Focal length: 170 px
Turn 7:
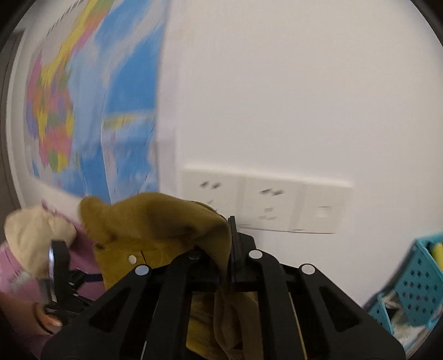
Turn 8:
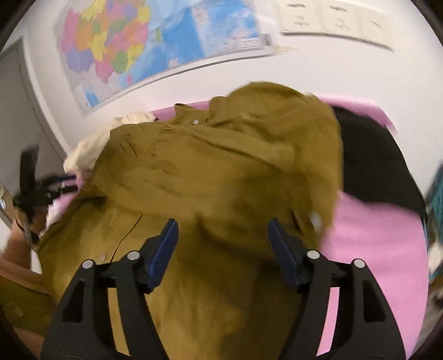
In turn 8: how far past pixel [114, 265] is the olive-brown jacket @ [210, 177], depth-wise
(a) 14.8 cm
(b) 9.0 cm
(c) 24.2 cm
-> a
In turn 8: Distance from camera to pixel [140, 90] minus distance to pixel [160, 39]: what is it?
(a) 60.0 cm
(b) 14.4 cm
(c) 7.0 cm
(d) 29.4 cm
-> b
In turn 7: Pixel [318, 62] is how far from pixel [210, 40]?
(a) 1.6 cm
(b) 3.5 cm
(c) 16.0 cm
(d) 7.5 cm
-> c
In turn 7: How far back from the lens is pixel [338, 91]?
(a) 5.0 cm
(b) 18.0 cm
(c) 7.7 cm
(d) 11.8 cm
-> b
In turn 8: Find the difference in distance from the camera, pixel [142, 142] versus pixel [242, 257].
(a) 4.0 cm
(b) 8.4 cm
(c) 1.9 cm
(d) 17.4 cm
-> d
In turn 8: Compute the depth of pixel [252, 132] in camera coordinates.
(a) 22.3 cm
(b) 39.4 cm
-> a
